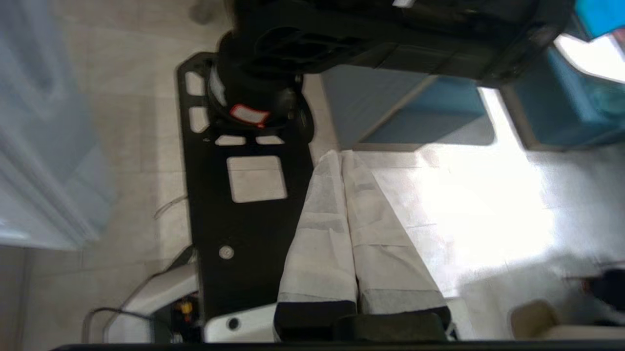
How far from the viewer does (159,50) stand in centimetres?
137.2

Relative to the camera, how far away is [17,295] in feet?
2.942

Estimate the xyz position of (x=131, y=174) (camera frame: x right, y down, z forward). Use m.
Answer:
(-0.657, -0.020, 1.146)

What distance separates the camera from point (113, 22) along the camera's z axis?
1.312 metres

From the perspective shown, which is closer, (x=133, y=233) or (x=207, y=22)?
(x=133, y=233)

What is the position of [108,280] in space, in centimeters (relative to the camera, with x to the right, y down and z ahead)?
(-65.4, 32.2, 101.3)

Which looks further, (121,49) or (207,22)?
(207,22)

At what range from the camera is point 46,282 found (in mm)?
939

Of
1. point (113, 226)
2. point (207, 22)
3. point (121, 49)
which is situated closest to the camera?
point (113, 226)

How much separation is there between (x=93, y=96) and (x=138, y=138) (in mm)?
220

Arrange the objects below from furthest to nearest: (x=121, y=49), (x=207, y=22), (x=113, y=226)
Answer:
(x=207, y=22)
(x=121, y=49)
(x=113, y=226)

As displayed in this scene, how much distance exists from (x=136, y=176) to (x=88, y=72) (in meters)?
0.458

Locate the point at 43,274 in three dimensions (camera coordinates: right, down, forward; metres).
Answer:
(-0.804, 0.284, 0.943)

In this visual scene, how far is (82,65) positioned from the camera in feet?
3.982

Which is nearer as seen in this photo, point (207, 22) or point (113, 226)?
point (113, 226)

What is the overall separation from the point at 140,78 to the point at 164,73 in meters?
0.100

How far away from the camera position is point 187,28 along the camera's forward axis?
147.6 centimetres

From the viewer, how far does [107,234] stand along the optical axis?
3.442 ft

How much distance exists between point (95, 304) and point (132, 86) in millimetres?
811

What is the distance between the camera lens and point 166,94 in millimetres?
1314

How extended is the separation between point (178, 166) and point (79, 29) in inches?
26.62

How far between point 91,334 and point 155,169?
56.2 cm

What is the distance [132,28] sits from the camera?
134.3cm
